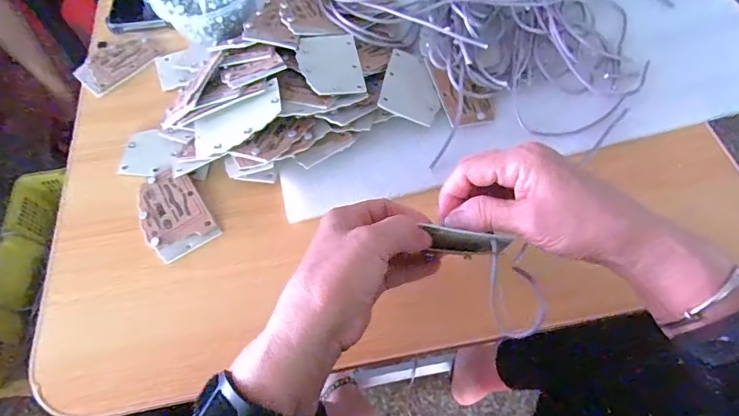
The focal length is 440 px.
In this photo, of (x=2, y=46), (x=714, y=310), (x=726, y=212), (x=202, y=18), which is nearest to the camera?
(x=714, y=310)

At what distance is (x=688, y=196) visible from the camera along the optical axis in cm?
40.8

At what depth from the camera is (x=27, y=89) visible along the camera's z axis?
4.173ft

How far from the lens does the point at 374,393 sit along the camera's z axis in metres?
0.95

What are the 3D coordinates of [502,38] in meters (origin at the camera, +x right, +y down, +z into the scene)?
(0.136, -0.174, 0.449)

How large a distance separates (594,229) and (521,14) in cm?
29.4

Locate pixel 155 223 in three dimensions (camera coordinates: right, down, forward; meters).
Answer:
(-0.184, 0.013, 0.377)

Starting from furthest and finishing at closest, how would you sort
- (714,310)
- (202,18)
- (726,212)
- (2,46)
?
1. (2,46)
2. (202,18)
3. (726,212)
4. (714,310)

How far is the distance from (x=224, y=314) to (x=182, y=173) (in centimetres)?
13.3

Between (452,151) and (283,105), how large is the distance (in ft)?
0.49

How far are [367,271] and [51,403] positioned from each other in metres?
0.26

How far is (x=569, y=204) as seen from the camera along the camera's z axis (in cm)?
25.0

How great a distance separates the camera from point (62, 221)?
386 millimetres

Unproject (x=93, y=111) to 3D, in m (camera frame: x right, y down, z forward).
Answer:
(-0.284, -0.099, 0.450)

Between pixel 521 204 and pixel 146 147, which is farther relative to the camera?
pixel 146 147

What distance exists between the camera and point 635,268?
0.25 m

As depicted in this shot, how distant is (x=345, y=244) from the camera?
0.25 metres

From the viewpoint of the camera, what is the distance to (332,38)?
0.43 metres

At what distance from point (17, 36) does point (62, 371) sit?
1.31m

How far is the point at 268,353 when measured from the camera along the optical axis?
9.15 inches

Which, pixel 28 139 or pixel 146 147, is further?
pixel 28 139

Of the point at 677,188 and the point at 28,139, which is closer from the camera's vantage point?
the point at 677,188

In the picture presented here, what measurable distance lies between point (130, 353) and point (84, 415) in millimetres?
48
